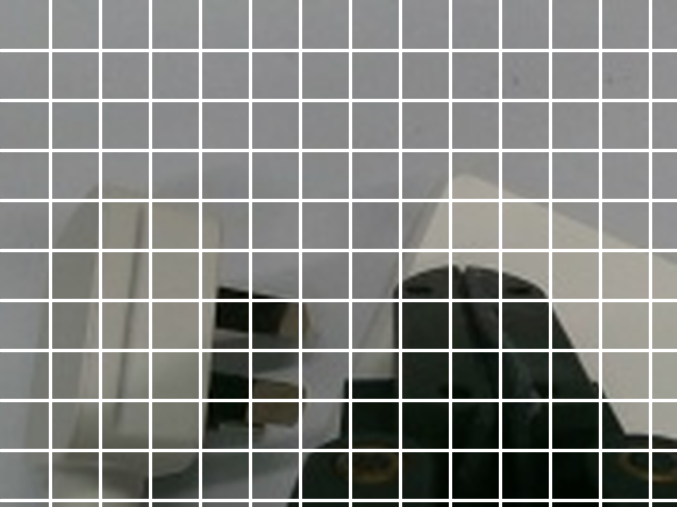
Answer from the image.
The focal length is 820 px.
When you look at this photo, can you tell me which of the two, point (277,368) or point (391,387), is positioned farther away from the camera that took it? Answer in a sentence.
For point (277,368) versus point (391,387), the deeper object is point (277,368).
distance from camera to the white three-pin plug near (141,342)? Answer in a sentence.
The distance between the lens and the white three-pin plug near (141,342) is 101 millimeters.
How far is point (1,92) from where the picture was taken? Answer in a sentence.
From the viewpoint of this photo, point (1,92) is 149 millimeters away.
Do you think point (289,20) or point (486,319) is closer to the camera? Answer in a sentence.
Of point (486,319) and point (289,20), the one nearer the lens is point (486,319).
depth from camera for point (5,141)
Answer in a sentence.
The picture puts point (5,141) at a depth of 146 millimeters.
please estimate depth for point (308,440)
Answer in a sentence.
The camera depth at point (308,440) is 132 millimeters.
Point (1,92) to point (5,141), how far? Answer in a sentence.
Between point (1,92) and point (5,141), the distance is 9 millimeters.
